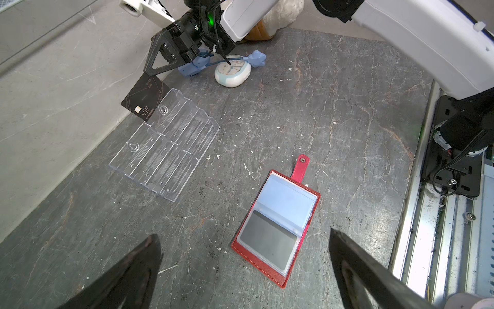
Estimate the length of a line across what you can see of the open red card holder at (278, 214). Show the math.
Physical span ≈ 10.5 cm
Opposite edges: (253, 202), (307, 229)
Span in the image = √((307 - 253)² + (229 - 202)²) = 60 px
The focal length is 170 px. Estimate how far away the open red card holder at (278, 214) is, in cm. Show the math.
Distance = focal length · physical span / span in the image = 170 · 10.5 / 60 = 29.8 cm
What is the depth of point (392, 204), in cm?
29.8
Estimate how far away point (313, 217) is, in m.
0.311
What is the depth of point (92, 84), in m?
0.473
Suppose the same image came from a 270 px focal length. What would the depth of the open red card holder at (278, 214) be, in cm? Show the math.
Distance = focal length · physical span / span in the image = 270 · 10.5 / 60 = 47.2 cm
